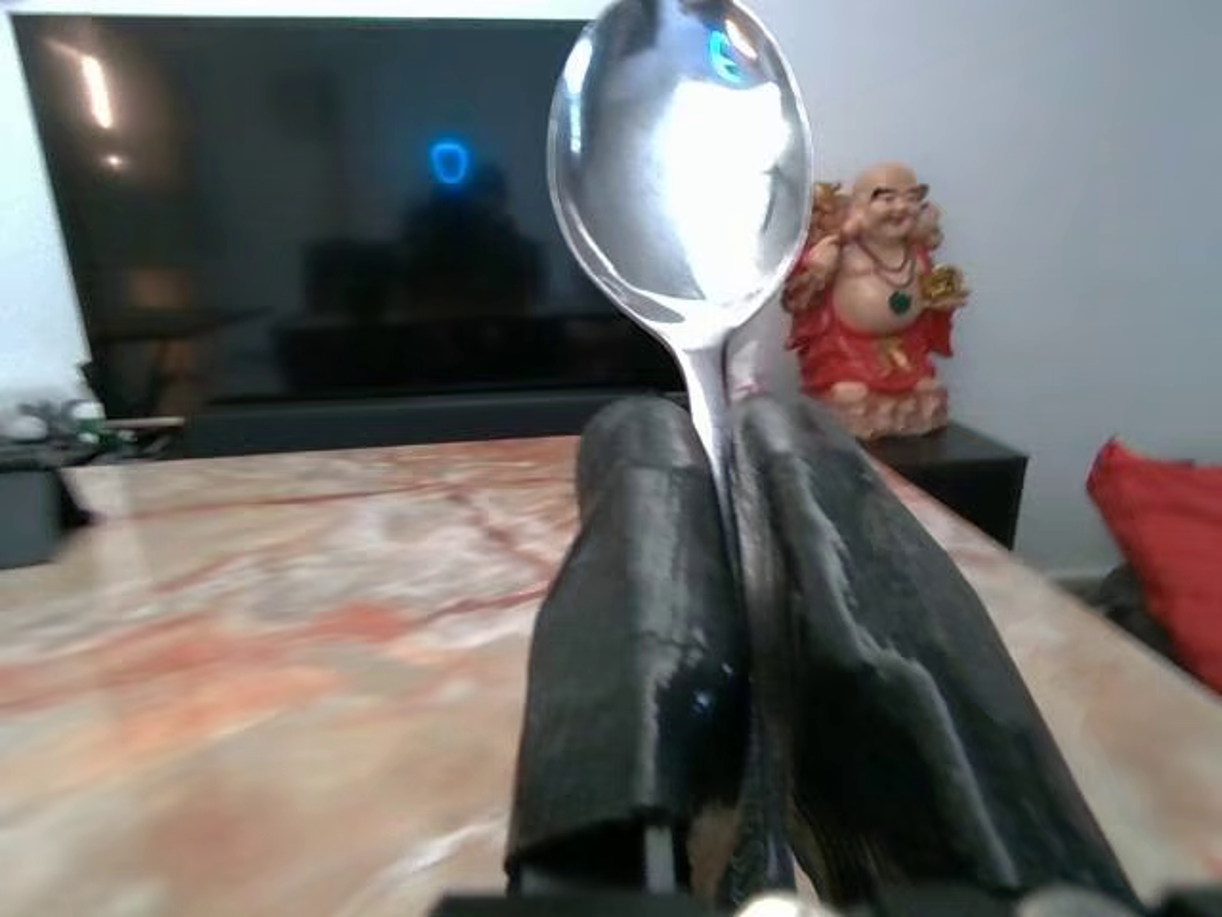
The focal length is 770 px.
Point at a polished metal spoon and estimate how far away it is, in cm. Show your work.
Position in the image: (680, 161)
Edge pixels: (577, 256), (797, 256)
Span in the image = 797 - 577 = 220 px
True span ≈ 3.2 cm
Distance = focal length · true span / span in the image = 770 · 3.2 / 220 = 11.2 cm
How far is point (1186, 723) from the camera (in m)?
0.356
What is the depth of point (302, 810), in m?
0.312
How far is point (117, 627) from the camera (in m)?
0.459
